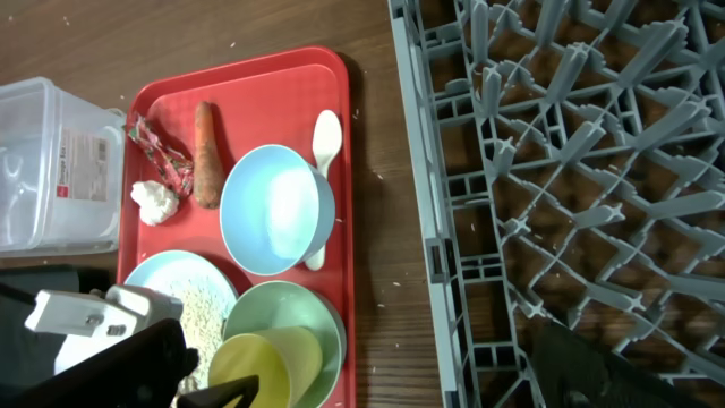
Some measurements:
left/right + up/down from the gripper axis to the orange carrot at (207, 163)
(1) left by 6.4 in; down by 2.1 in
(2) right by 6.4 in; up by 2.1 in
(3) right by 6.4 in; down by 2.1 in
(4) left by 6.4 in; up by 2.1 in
(1) left by 6.4 in; down by 2.1 in
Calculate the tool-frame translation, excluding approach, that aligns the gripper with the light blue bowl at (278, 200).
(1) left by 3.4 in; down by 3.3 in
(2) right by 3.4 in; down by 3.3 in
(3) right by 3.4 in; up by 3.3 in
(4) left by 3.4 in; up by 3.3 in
(1) left by 3.4 in; down by 3.3 in
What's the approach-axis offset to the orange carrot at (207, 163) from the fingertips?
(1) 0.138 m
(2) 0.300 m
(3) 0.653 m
(2) 0.300 m
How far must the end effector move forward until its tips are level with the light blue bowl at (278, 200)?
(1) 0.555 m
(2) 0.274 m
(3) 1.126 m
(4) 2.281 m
(2) 0.274 m
